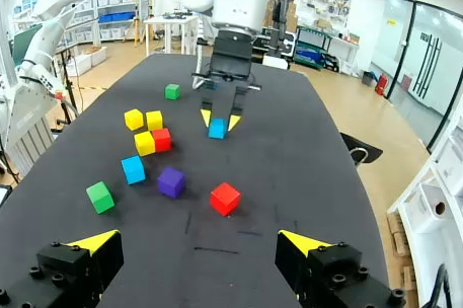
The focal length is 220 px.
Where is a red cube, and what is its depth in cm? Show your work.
Position in the image: (224, 199)
Endpoints: (214, 208), (234, 188)
Size in the image = sqrt((234 - 214)^2 + (208 - 188)^2) = 28 px
Real size ≈ 4.0 cm
Depth = focal length * real size / size in the image = 220 * 4.0 / 28 = 31.4 cm
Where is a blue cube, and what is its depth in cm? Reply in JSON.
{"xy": [132, 165], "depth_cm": 32.1}
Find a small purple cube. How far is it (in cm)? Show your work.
Position in the image: (172, 180)
Endpoints: (166, 193), (177, 170)
Size in the image = sqrt((177 - 166)^2 + (193 - 170)^2) = 25 px
Real size ≈ 3.8 cm
Depth = focal length * real size / size in the image = 220 * 3.8 / 25 = 33.4 cm
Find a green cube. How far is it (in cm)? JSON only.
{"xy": [100, 197], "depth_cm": 27.0}
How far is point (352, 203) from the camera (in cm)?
31.8
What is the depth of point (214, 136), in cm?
42.9
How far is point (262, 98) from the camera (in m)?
0.579
